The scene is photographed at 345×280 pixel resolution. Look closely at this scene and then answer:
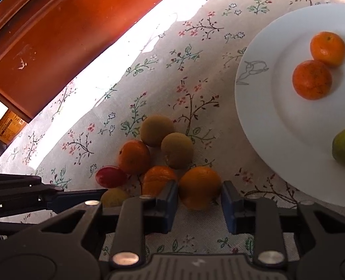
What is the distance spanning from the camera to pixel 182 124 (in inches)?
8.70

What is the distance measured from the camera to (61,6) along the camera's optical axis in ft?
0.927

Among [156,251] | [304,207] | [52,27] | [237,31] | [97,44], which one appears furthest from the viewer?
[97,44]

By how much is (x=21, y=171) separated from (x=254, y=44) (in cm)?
33.4

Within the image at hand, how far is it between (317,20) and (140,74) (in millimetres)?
206

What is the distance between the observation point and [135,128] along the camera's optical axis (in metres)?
0.246

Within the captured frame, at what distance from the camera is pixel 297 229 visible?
80mm

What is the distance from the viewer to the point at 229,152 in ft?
0.620

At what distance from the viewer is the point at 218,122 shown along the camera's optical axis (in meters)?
0.207

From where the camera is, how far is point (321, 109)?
163mm

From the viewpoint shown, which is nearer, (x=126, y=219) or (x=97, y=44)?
(x=126, y=219)

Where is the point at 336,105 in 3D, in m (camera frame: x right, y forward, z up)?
(0.125, 0.159, 0.026)

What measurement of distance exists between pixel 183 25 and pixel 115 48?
109mm

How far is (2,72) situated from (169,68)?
0.253m

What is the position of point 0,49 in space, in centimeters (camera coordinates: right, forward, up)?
(-24.8, 27.1, 12.2)

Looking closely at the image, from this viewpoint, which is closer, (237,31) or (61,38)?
(237,31)

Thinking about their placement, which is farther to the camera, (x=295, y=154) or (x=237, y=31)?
(x=237, y=31)

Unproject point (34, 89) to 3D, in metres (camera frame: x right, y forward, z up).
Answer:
(-0.218, 0.339, 0.075)

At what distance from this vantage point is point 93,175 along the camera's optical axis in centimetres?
24.0

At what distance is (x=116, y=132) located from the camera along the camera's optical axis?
0.833 feet

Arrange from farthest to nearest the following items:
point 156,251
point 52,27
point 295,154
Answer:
point 52,27 → point 156,251 → point 295,154

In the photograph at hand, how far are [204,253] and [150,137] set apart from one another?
104mm

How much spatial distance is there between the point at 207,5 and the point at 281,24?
0.420 ft
